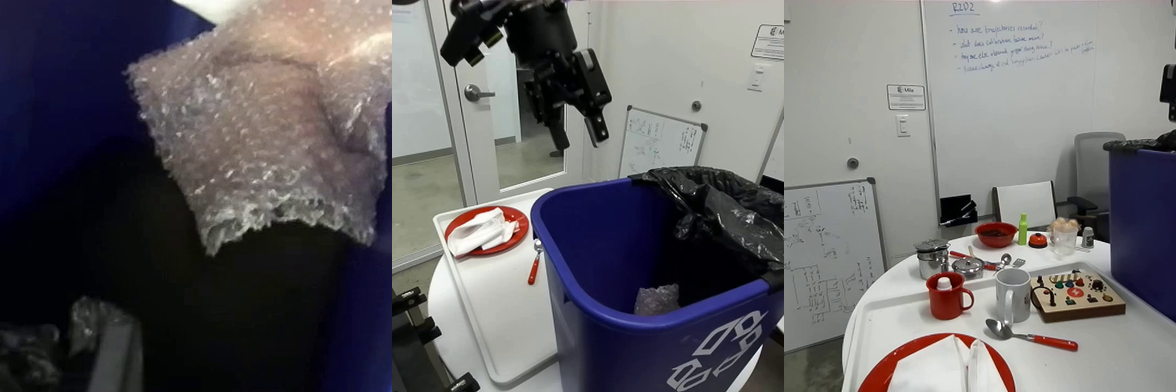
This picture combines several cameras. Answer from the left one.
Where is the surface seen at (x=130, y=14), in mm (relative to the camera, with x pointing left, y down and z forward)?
(49, -132, 583)

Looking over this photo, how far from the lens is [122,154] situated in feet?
2.125

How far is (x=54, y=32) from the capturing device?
50.3 centimetres

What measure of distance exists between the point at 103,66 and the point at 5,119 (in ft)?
0.382

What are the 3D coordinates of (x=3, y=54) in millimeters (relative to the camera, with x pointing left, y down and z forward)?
(112, -82, 460)

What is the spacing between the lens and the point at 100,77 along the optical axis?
57.7cm

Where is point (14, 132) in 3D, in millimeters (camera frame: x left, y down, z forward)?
(116, -40, 499)

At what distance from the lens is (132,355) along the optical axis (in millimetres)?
139

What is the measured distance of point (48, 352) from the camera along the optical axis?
344mm

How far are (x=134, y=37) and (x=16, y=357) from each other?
33.5cm

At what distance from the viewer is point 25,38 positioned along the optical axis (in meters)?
0.477

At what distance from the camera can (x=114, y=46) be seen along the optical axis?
577mm

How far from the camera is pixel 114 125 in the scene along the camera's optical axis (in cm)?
63.1

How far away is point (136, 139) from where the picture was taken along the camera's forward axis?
2.187 feet
